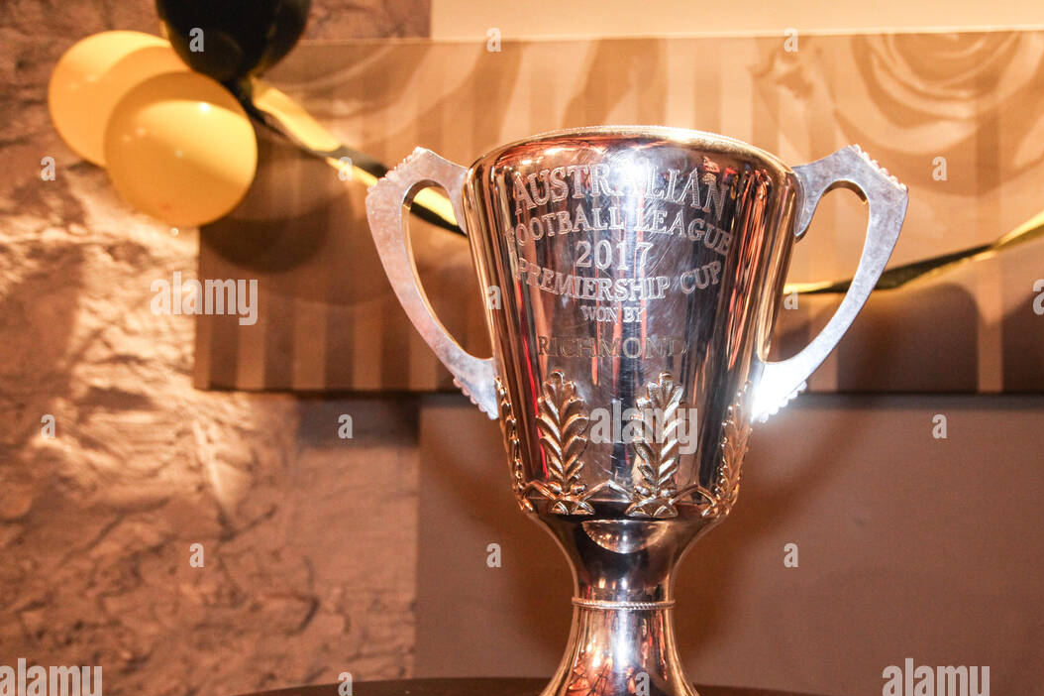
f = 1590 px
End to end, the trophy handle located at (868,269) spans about 0.209 m.
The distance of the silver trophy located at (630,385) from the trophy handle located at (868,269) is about 0.205 m.
